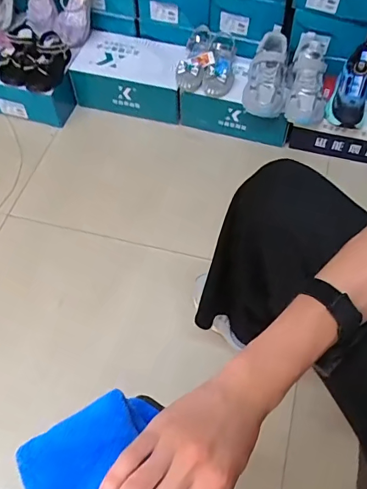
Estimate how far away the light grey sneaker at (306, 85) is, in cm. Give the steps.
Edge pixels: (312, 32), (302, 127)
Physical size across the view ≈ 25.3 cm
Apparent size = sqrt((312 - 302)^2 + (127 - 32)^2) = 96 px
Focal length ≈ 430 px
Depth = focal length * physical size / apparent size = 430 * 25.3 / 96 = 113.3 cm
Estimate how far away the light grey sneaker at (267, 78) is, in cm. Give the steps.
Edge pixels: (274, 27), (270, 118)
Physical size across the view ≈ 24.3 cm
Apparent size = sqrt((274 - 270)^2 + (118 - 27)^2) = 91 px
Depth = focal length * physical size / apparent size = 430 * 24.3 / 91 = 114.8 cm
